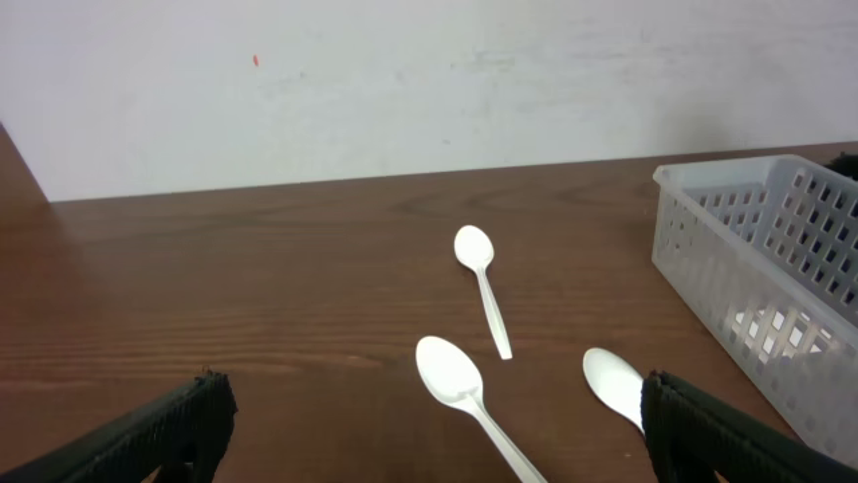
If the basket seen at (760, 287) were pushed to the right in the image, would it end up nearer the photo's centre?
No.
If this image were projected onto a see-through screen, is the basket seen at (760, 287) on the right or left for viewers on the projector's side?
Right.
